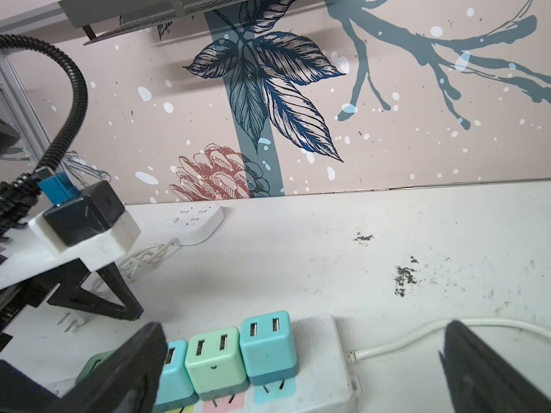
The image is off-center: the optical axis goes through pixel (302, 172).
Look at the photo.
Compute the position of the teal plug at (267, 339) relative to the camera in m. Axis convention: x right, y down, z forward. (-0.028, 0.119, 0.215)
